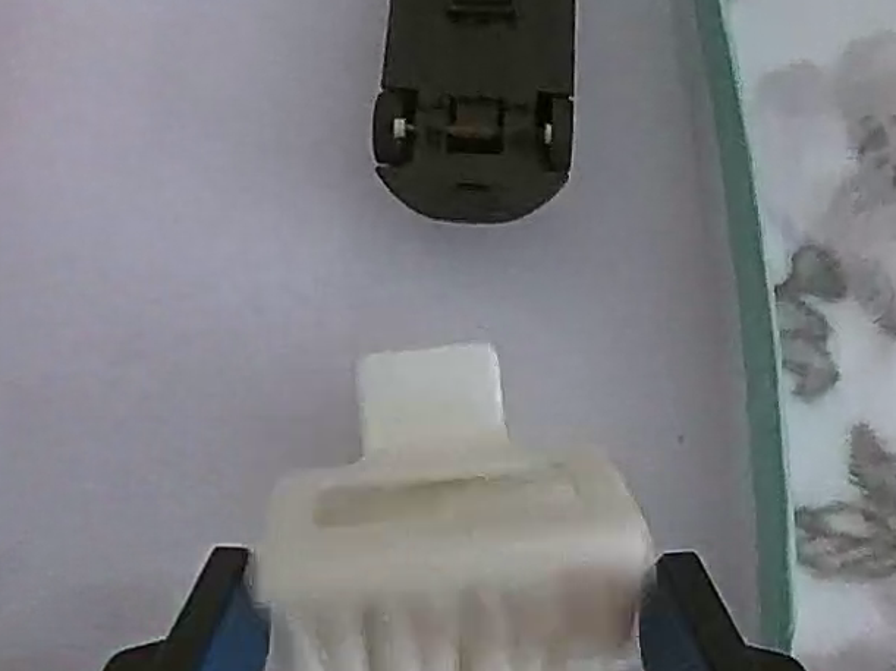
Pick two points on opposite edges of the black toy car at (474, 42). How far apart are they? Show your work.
True size ~ 3.4 cm
Endpoints: (386, 41), (574, 44)
Size in pixels = sqrt((574 - 386)**2 + (44 - 41)**2) = 188 px
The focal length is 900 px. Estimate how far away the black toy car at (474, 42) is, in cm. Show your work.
Depth = focal length * true size / size in pixels = 900 * 3.4 / 188 = 16.3 cm
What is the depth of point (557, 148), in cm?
15.0
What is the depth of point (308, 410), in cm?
17.3
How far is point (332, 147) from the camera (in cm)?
18.1
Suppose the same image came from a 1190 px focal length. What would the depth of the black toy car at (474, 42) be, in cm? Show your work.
Depth = focal length * true size / size in pixels = 1190 * 3.4 / 188 = 21.5 cm
